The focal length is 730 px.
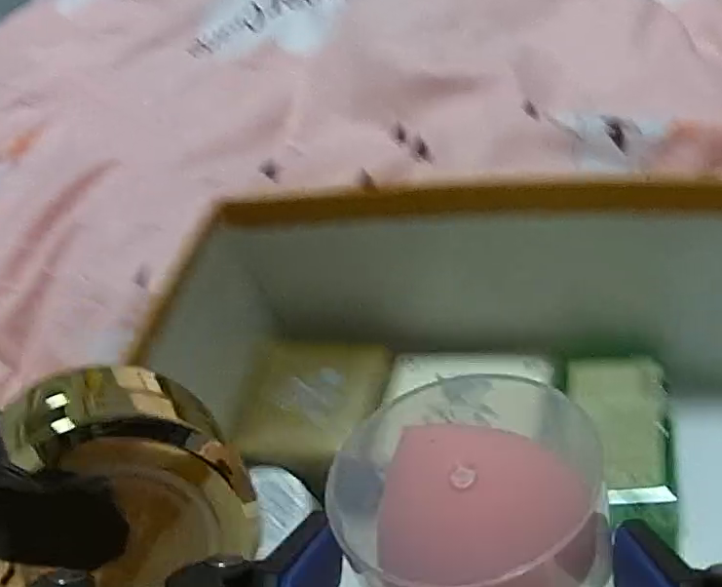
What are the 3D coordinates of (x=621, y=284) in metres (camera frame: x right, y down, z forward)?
(0.100, -0.005, 0.271)

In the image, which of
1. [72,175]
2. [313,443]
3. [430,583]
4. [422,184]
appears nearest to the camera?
[430,583]

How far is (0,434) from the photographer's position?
16.0 centimetres

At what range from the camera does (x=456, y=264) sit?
0.946 ft

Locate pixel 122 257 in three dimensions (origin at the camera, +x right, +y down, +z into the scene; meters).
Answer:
(-0.146, -0.023, 0.428)

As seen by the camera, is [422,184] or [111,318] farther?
[111,318]

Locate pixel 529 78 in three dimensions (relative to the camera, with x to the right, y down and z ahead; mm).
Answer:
(109, -146, 466)

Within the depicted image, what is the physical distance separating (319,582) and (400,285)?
0.649ft

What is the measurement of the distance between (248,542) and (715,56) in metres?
0.462

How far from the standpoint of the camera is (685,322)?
0.903 feet

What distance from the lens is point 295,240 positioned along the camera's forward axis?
0.301 m

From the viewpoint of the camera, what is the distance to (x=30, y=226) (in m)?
0.502

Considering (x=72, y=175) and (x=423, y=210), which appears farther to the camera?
(x=72, y=175)

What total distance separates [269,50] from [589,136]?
0.301 meters

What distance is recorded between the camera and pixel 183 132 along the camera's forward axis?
541mm

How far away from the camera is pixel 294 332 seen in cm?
34.5

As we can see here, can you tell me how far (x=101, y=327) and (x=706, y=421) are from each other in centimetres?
32.9

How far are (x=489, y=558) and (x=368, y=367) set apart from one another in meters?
0.193

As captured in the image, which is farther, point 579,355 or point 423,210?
point 579,355

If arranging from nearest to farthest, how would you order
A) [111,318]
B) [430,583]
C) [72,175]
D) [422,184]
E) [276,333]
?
[430,583] → [422,184] → [276,333] → [111,318] → [72,175]

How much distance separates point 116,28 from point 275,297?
49.1 centimetres

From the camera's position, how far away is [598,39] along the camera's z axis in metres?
0.481

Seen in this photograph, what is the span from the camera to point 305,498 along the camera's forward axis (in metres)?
0.289
